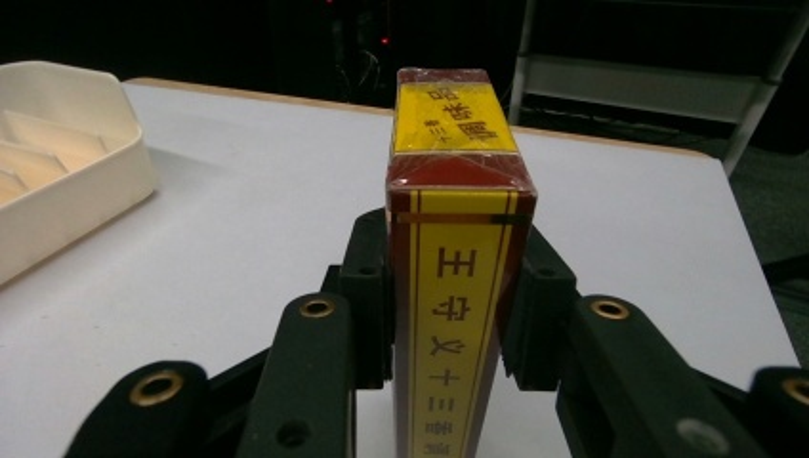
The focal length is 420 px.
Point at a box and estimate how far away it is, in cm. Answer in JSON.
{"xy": [462, 193], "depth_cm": 7.2}
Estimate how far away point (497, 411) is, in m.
0.193
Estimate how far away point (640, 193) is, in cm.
32.5
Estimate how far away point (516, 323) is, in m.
0.084
